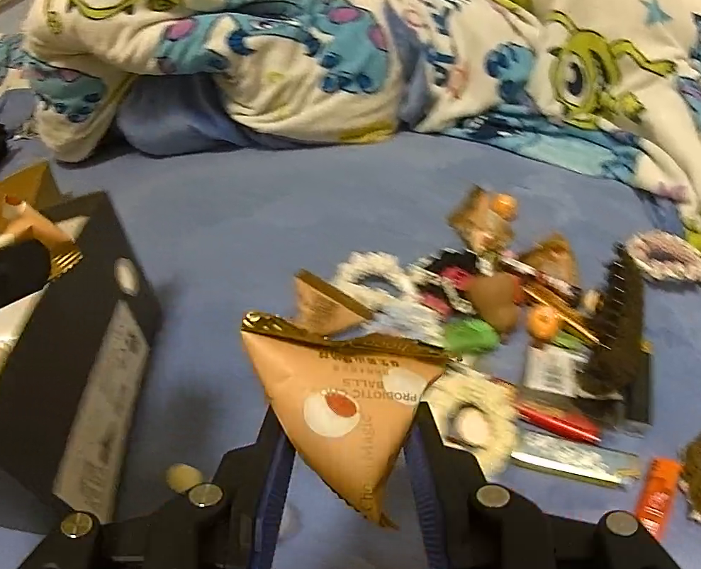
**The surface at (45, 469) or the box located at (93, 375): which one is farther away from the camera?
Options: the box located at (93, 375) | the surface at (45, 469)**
the box located at (93, 375)

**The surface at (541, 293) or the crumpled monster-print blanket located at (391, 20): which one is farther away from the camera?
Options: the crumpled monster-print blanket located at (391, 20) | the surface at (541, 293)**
the crumpled monster-print blanket located at (391, 20)

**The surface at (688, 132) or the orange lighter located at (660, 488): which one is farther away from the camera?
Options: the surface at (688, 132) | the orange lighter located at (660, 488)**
the surface at (688, 132)

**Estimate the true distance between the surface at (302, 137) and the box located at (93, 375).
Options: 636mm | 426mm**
426mm

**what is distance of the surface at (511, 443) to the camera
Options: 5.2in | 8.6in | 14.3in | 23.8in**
8.6in

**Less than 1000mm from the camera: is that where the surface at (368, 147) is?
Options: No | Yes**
Yes

